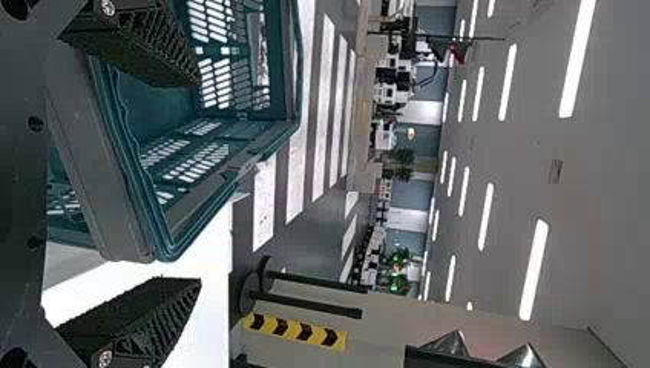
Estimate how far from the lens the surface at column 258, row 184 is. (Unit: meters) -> It's 2.541 m away.
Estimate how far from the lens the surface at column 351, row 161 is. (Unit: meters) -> It's 6.750 m away.
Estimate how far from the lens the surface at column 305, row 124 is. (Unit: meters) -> It's 3.569 m away.
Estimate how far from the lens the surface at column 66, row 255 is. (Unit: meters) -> It's 0.302 m away.
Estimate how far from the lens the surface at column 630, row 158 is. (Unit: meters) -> It's 2.453 m away.
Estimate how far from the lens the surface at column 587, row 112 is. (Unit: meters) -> It's 3.089 m away.
